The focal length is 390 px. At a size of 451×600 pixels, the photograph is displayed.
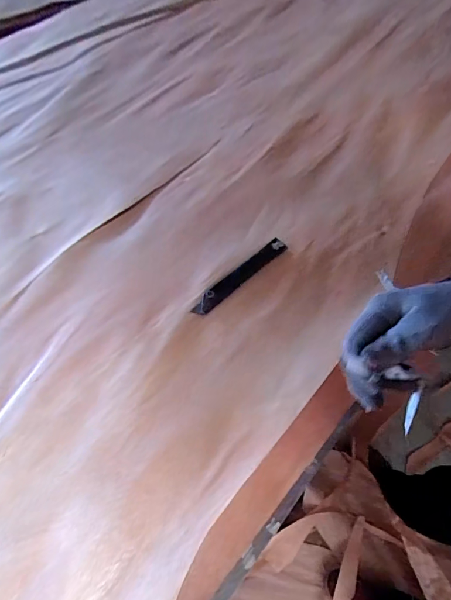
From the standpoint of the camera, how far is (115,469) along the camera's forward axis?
1.250ft

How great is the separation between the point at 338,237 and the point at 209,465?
14.87 inches

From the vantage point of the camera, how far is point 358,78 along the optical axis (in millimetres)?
928

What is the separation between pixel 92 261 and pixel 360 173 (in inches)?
18.04

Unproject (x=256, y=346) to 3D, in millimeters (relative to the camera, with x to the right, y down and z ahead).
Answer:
(39, 61, 479)

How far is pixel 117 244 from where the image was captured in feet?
1.803

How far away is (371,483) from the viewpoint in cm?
101.4

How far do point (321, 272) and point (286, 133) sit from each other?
297 mm

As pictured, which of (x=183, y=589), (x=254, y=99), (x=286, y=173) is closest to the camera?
(x=183, y=589)

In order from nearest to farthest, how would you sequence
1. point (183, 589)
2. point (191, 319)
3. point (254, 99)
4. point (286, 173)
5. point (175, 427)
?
point (183, 589) → point (175, 427) → point (191, 319) → point (286, 173) → point (254, 99)

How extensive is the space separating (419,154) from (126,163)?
0.492 m

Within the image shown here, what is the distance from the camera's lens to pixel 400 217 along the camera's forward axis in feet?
2.060

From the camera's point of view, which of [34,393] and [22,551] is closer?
[22,551]

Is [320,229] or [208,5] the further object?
[208,5]

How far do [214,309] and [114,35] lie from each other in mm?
712

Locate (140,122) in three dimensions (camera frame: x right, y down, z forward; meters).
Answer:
(-0.150, -0.304, 0.741)

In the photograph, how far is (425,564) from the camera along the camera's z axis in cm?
87.6

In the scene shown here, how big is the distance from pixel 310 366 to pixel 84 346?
272 mm

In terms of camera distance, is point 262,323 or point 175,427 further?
point 262,323

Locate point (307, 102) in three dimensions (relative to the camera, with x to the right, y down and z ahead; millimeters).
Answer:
(158, -371, 822)

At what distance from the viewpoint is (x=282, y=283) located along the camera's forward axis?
537mm

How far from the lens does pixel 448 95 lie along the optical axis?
2.894ft

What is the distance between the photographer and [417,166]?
2.296 ft
